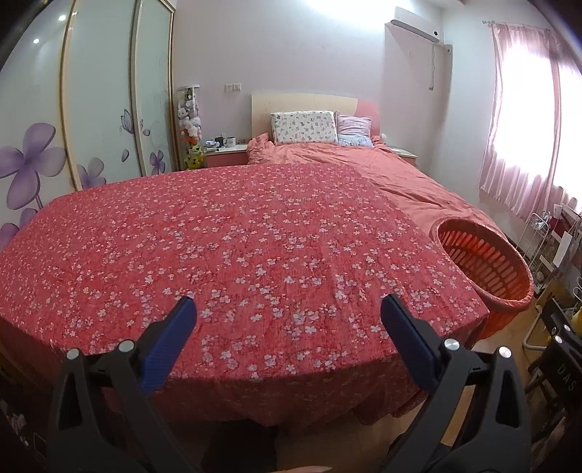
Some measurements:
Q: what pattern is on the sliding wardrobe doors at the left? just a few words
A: purple flowers
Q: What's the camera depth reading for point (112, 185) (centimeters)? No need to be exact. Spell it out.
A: Fifty-two centimetres
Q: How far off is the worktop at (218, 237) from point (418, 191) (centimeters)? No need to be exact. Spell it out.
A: One hundred twenty-seven centimetres
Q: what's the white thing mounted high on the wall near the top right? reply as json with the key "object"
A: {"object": "air conditioner"}
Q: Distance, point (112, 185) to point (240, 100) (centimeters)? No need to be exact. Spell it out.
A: One hundred ninety-one centimetres
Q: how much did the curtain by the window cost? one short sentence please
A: i can't tell what the curtain cost from a photo.
